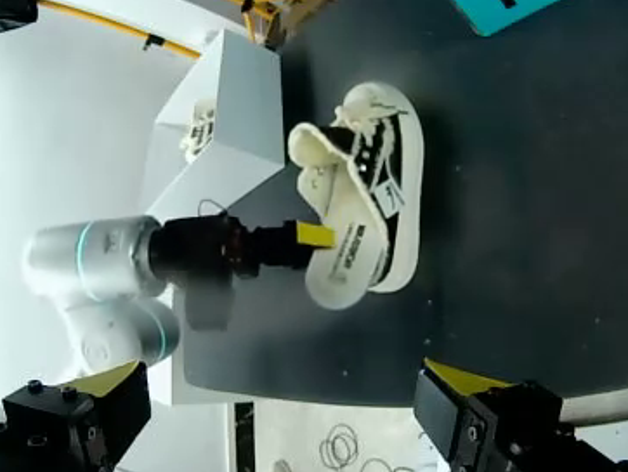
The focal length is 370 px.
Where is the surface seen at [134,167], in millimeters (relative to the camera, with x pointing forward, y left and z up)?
(1650, 887, 346)

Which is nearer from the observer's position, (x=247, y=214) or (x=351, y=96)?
(x=351, y=96)

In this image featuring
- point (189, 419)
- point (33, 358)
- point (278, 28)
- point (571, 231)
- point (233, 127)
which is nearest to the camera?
point (571, 231)

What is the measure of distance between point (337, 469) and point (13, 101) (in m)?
2.244

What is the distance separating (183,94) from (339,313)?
630mm

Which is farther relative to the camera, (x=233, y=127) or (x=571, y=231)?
(x=233, y=127)

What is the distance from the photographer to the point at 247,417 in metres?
1.749

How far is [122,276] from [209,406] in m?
1.597

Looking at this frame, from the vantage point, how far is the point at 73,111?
1.458 m

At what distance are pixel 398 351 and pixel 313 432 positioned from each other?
50.39 inches

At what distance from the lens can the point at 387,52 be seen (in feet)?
1.570

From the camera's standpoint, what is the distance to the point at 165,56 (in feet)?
6.114

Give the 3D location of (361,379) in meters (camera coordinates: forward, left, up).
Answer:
(0.412, -0.059, -0.170)

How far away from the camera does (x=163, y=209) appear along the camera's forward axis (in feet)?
2.392

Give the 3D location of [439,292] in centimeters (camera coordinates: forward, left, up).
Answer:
(36.2, -13.1, -5.8)

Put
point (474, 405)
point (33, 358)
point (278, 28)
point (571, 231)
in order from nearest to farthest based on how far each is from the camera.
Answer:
1. point (474, 405)
2. point (571, 231)
3. point (33, 358)
4. point (278, 28)

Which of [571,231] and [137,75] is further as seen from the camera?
[137,75]

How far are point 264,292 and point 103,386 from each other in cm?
51.3

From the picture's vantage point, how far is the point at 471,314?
12.96 inches

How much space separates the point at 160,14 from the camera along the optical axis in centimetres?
180.5

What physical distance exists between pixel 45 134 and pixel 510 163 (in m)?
1.834

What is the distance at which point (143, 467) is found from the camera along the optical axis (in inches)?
52.96

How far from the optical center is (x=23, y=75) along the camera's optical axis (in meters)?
1.275
